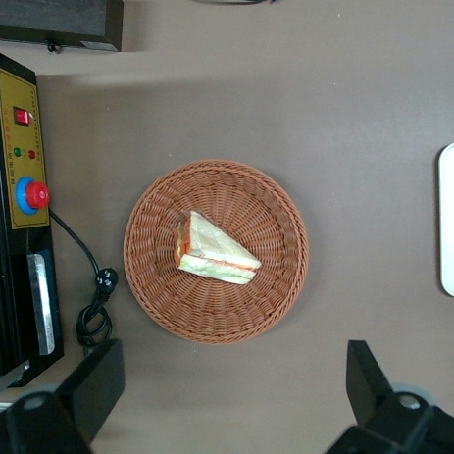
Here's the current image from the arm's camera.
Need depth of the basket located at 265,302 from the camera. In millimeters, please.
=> Approx. 634 millimeters.
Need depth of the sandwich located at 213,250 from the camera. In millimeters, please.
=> Approx. 545 millimeters.
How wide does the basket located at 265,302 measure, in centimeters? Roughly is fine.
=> Approx. 29 centimeters.
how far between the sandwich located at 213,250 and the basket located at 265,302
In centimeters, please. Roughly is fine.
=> Approx. 15 centimeters.
